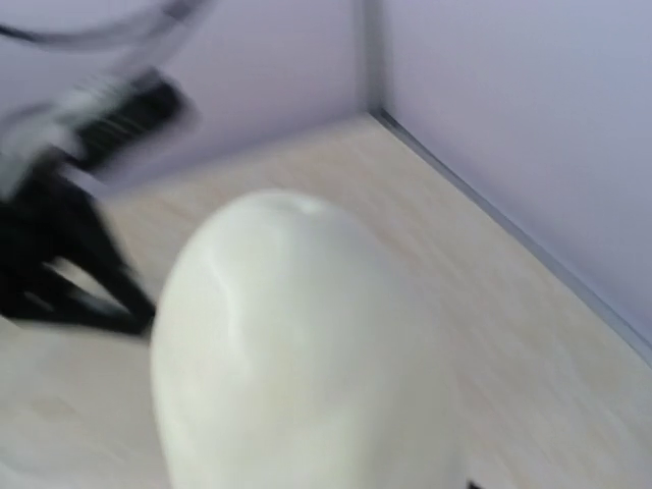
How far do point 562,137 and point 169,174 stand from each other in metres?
0.632

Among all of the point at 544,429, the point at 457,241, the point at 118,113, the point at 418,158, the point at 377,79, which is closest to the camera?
the point at 118,113

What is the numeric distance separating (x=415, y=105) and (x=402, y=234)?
277mm

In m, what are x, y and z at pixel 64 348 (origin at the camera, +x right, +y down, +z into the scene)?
(-0.316, 0.128, 0.595)

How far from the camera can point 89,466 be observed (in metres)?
0.477

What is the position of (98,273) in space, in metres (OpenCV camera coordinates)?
(-0.109, 0.014, 0.242)

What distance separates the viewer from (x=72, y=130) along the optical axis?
21.0cm

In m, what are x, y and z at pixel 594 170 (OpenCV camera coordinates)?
(0.312, -0.085, 0.549)

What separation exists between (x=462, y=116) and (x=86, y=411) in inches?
25.15

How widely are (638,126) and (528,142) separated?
17.5cm

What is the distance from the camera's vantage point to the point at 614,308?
22.73 inches

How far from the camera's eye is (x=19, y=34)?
2.112 ft

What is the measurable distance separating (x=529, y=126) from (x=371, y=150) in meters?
0.308

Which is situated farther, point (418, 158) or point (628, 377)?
point (418, 158)

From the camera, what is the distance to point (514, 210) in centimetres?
70.8

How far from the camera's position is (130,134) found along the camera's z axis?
0.213 meters

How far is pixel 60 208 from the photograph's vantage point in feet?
0.762

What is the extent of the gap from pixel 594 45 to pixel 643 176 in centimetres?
14.7

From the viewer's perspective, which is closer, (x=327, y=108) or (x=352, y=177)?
(x=352, y=177)

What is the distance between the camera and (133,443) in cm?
49.5

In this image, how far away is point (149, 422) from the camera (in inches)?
20.21

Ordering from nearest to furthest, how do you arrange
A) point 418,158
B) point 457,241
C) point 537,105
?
1. point 537,105
2. point 457,241
3. point 418,158

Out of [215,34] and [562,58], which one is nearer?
[562,58]
